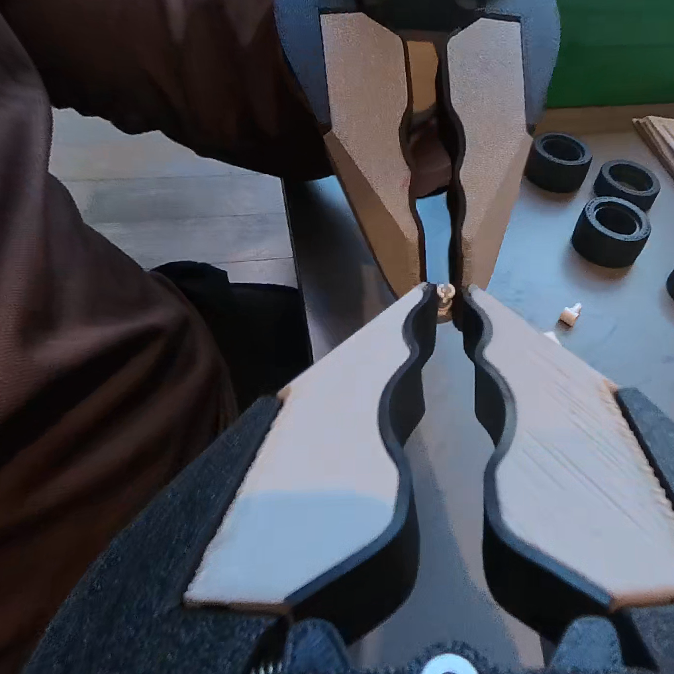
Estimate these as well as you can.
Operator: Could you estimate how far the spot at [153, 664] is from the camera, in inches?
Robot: Around 2.4 in
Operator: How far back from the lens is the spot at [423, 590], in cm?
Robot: Around 19.3 cm
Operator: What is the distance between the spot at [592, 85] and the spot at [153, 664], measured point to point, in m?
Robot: Around 0.475 m
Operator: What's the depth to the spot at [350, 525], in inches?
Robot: Around 2.9 in
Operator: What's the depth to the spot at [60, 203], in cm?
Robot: Around 29.3 cm
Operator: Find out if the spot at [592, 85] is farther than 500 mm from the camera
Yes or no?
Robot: No
